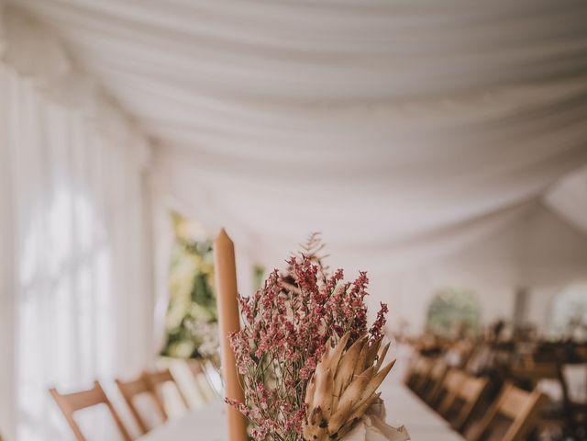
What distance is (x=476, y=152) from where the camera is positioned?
13.2ft

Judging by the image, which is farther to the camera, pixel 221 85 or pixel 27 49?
pixel 221 85

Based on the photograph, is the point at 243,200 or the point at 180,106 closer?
the point at 180,106

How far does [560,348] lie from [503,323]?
1.19 m

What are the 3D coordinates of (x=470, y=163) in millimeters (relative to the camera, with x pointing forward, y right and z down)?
(4305, 1276, -406)

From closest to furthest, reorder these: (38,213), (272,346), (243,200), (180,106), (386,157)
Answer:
(272,346)
(38,213)
(180,106)
(386,157)
(243,200)

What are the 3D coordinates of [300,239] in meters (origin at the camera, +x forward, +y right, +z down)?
(6.49, 0.07, 0.20)

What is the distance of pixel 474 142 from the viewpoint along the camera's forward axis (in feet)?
12.4

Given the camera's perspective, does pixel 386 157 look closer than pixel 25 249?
No

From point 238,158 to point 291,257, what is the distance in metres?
3.41

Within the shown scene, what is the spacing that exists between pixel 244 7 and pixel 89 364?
2334mm

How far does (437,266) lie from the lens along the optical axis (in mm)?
11516

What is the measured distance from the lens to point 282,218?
224 inches

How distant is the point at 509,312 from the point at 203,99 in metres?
10.3

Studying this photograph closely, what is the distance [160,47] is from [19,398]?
1.59m

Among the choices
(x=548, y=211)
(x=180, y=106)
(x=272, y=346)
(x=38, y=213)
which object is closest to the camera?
(x=272, y=346)

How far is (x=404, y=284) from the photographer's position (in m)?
11.6

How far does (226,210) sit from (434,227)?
2313 millimetres

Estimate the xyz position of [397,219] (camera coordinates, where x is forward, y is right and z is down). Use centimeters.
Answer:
(586, 102, -1)

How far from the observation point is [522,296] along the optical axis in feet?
39.9

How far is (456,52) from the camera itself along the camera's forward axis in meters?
2.60

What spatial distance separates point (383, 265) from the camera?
24.7 ft

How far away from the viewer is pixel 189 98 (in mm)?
3152
